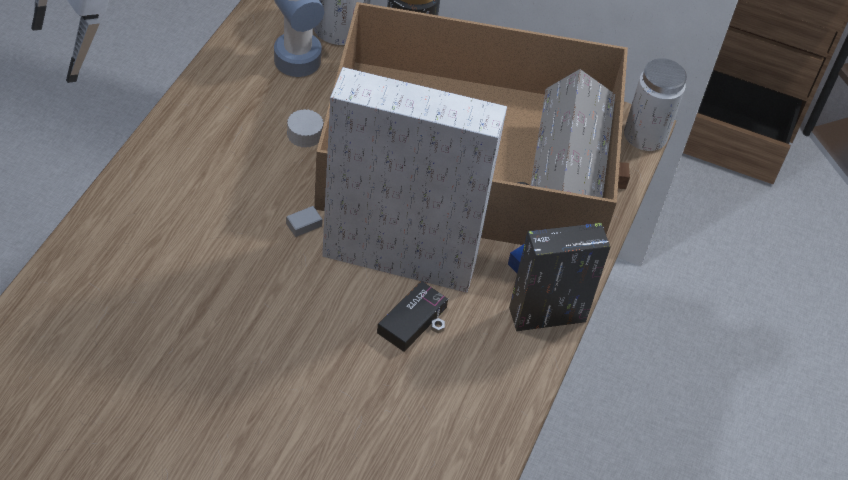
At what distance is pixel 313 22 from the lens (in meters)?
1.928

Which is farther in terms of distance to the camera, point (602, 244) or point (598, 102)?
point (598, 102)

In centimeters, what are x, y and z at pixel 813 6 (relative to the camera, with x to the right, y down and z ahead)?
(79.3, -47.5, 270.6)

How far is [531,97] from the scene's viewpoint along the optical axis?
6.607ft

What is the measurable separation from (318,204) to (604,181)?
15.59 inches

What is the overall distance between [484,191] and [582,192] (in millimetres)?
230

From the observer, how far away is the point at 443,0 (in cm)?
252.5

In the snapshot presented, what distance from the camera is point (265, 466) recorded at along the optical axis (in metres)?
1.592

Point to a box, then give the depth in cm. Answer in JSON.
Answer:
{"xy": [412, 316], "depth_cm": 171.9}

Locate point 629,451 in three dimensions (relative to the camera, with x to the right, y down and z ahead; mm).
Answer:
(395, 406, 2555)

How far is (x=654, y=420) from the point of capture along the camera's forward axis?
2.603m

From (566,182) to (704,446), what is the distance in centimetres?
99.1

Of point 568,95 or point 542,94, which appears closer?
point 568,95

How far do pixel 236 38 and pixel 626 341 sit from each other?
3.614 feet

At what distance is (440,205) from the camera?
1655 mm

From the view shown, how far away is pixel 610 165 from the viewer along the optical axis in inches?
72.89

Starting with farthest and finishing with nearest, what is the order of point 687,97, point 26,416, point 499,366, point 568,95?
point 687,97 > point 568,95 > point 499,366 > point 26,416

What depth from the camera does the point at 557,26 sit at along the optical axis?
2456 millimetres

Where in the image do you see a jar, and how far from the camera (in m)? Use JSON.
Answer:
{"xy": [655, 104], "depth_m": 1.888}
